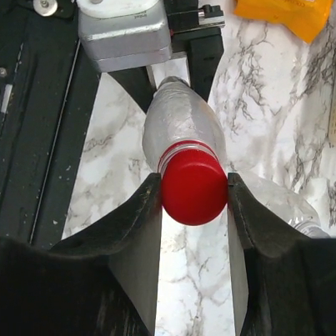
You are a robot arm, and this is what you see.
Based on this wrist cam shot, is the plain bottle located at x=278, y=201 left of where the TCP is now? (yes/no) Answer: No
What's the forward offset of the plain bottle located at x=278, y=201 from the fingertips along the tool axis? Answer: 7.6 centimeters
